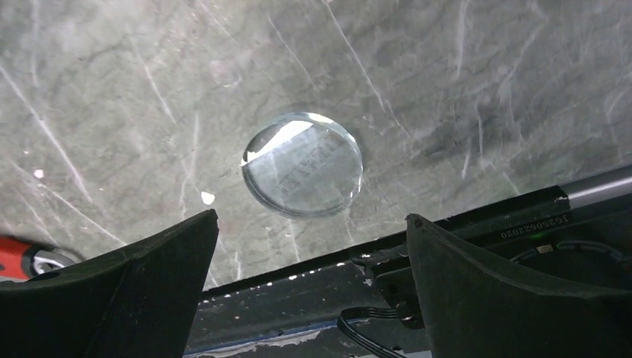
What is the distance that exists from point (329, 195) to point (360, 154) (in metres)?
0.031

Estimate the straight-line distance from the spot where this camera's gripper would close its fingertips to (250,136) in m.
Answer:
0.054

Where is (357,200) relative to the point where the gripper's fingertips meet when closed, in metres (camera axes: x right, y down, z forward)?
(0.026, -0.006, 0.036)

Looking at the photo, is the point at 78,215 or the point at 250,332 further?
the point at 250,332

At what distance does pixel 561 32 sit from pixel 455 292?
0.368 ft

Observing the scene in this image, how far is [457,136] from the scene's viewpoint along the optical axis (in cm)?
15.7

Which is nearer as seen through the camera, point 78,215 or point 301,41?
point 301,41

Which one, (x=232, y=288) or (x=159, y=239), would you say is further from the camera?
(x=232, y=288)

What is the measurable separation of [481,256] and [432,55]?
3.40 inches

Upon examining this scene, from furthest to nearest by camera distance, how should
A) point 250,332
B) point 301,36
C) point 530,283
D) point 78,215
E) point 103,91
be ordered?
point 250,332, point 78,215, point 103,91, point 301,36, point 530,283

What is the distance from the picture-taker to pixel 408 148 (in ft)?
0.535

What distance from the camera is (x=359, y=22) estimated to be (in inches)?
5.18

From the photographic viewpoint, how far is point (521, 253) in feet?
0.579

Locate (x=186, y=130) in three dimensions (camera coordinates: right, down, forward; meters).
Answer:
(-0.071, -0.025, 0.169)

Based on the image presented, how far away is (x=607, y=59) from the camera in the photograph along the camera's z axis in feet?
0.429

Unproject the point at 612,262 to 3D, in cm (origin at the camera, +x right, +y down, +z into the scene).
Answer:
(14.8, 4.3, 16.3)

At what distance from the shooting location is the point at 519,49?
0.431 feet

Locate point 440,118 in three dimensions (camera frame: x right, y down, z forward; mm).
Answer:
(56, -28, 152)

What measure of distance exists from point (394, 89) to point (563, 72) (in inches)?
2.75

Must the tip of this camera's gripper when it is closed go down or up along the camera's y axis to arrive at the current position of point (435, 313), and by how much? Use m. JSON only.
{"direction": "down", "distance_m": 0.027}

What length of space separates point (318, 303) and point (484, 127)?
0.567 feet

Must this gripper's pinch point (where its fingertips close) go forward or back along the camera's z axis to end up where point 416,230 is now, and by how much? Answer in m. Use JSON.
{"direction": "back", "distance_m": 0.020}

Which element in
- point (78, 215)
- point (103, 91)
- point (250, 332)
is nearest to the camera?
point (103, 91)

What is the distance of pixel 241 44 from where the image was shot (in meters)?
0.141

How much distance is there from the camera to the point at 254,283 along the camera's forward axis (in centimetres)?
24.3

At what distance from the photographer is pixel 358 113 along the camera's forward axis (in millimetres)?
155

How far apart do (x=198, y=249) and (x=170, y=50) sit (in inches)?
3.54
